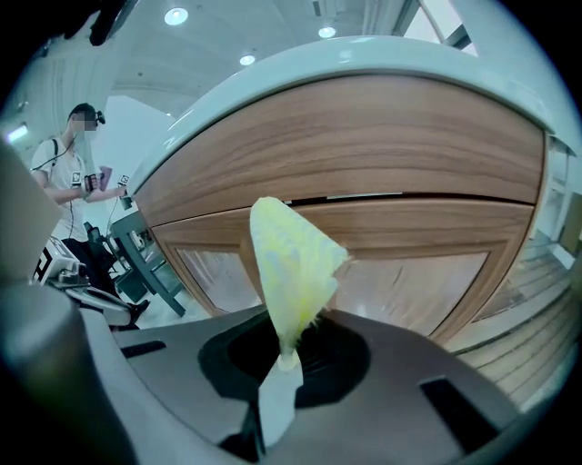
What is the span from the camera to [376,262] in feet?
0.325

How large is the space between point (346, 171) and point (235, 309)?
0.298 meters

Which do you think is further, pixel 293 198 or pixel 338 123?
pixel 293 198

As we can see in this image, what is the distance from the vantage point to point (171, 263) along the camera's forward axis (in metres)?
0.243

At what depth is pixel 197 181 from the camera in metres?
0.107

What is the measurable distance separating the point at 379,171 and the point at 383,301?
0.125 metres

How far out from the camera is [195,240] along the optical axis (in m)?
0.157

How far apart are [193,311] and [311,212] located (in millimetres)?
1131

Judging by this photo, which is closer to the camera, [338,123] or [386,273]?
[338,123]

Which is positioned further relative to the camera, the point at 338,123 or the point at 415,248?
the point at 415,248

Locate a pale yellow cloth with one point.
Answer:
(289, 263)

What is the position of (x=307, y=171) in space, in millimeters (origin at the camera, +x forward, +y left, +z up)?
(79, -11, 39)

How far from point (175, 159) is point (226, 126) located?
0.237ft

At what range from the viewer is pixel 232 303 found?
0.240 m

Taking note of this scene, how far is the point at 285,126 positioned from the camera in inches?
2.70

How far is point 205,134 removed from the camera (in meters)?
0.082

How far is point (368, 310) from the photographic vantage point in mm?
130

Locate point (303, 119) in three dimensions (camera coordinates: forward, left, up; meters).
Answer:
(0.064, -0.007, 0.065)
